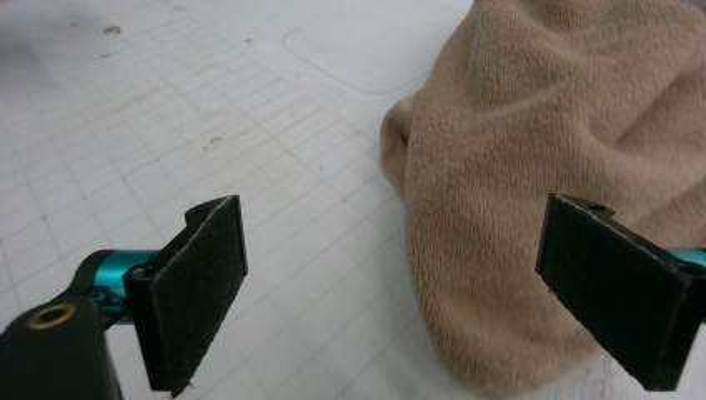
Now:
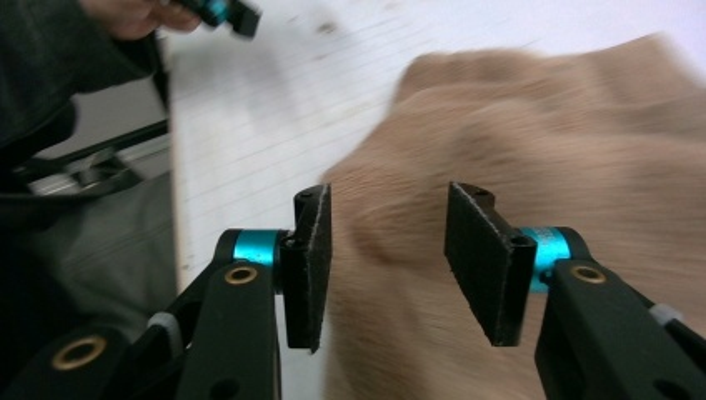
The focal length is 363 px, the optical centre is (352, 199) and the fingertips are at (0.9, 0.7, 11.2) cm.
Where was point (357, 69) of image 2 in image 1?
[143, 63]
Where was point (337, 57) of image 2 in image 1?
[124, 54]
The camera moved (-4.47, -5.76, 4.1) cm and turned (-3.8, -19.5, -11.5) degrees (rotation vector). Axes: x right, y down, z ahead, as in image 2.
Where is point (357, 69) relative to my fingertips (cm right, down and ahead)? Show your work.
Match in image 1: (143, 63)
Lens distortion: small
With the camera's turn undone = (143, 63) rotated by (3.8, 19.5, 11.5) degrees = (311, 27)
Disparity in x = 311 - 357 = -46 px
Pixels from centre = 311 - 352 = -41 px
Depth = (focal length · move right - pixels from centre · move ahead) / disparity = (363 · (-4.47) - (-41) · 4.1) / (-46) = (-1622.61 - (-168.1)) / (-46) = -1454.51 / (-46) = 31.6 cm
Right of the camera = (x - centre x) · depth / focal length = (357 - 352) · 31.6 / 363 = 0.4 cm
Down from the camera = (y - centre y) · depth / focal length = (69 - 199) · 31.6 / 363 = -11.3 cm
From the fingertips = (right, down, depth) - fingertips = (0.4, -11.3, 31.6) - (0.9, 0.7, 11.2) = (-0.5, -12.0, 20.4) cm
Is that point where the fingertips would close? no
